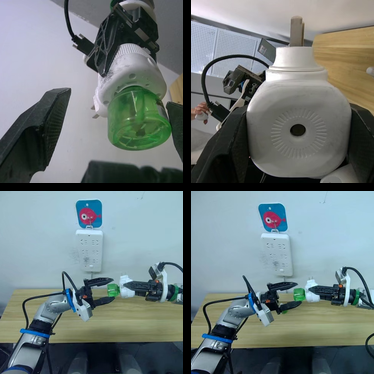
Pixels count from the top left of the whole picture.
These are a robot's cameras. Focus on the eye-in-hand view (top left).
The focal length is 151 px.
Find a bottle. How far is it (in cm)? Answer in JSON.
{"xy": [138, 124], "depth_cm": 9.4}
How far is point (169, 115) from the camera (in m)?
0.099
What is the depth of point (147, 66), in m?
0.105
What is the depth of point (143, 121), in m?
0.093
